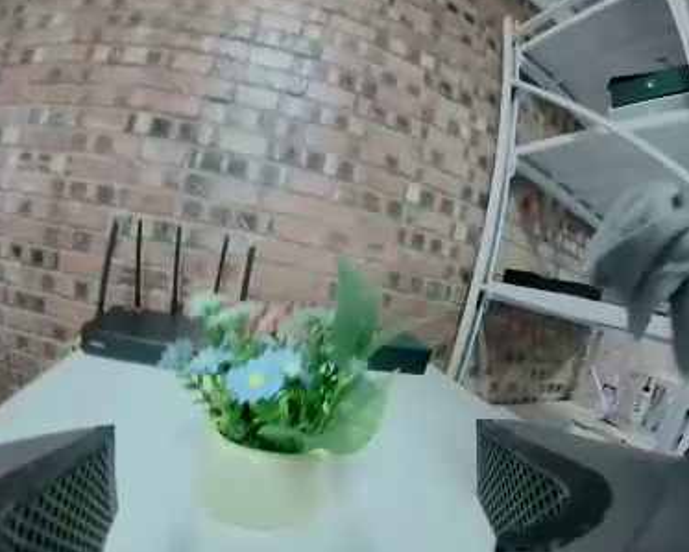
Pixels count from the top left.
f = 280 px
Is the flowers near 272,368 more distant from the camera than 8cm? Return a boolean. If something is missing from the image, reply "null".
True
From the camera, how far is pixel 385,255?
75.8cm
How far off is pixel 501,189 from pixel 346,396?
83.3cm
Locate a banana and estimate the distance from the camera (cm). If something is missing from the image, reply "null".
null
